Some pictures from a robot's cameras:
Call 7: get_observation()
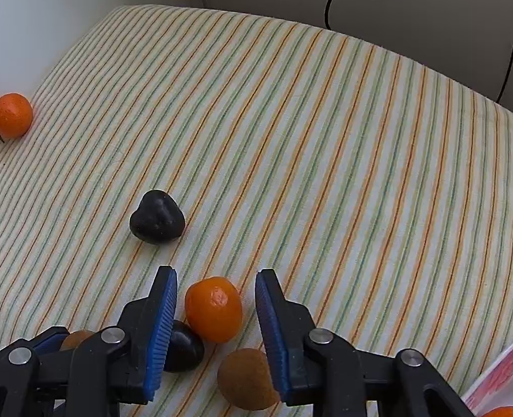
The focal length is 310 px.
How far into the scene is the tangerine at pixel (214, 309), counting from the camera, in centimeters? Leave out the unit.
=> 11.7
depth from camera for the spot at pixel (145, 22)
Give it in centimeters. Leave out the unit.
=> 21.0
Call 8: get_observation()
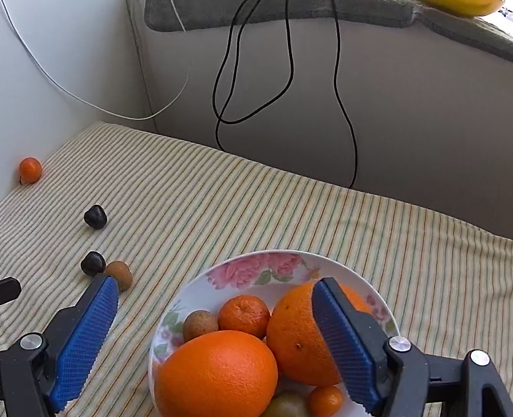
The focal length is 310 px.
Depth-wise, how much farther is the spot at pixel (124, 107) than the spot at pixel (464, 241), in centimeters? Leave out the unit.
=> 24.3
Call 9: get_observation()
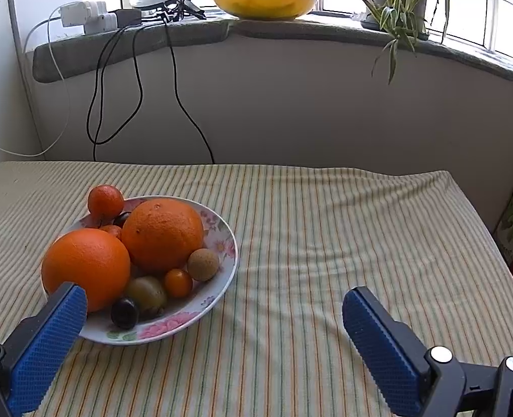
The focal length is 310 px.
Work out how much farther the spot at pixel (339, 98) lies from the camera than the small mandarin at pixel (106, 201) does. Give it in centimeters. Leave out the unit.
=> 23.5
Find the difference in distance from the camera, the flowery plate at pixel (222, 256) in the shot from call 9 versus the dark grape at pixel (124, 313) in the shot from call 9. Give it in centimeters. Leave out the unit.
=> 6.6
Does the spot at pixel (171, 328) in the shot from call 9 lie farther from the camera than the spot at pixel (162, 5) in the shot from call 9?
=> No
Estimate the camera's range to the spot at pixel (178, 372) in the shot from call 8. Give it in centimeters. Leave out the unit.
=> 14.5
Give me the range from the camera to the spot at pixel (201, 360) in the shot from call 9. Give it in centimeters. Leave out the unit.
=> 21.0
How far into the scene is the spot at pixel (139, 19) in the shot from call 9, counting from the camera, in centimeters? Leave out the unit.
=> 50.6
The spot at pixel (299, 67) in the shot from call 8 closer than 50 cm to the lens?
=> Yes
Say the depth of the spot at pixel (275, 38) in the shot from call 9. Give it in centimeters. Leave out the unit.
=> 45.6
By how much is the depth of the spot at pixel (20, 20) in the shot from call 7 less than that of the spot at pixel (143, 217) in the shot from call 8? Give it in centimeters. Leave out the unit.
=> 15.5
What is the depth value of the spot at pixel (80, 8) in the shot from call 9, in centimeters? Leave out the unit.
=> 43.9
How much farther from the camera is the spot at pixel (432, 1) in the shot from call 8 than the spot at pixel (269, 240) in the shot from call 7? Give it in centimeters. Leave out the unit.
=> 14.5
